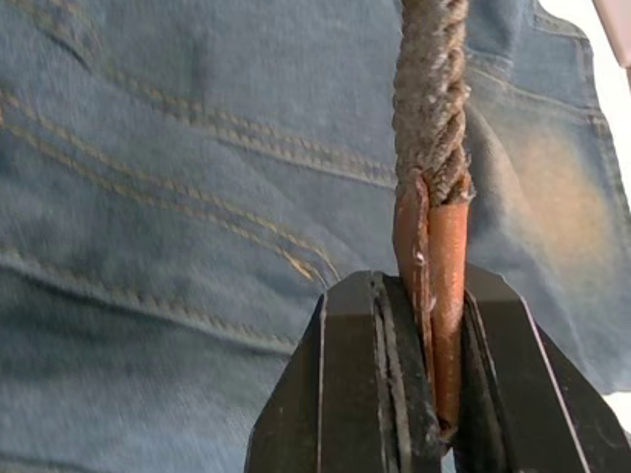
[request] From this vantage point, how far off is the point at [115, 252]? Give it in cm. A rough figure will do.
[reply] approximately 17cm
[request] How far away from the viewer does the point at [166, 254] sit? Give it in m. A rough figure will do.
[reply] approximately 0.18m
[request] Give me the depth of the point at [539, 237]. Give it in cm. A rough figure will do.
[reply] approximately 32cm
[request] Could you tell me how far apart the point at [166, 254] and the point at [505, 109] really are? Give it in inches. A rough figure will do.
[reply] approximately 9in
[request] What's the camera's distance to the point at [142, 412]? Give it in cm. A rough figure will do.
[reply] approximately 16cm
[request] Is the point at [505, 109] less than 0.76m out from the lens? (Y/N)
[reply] Y
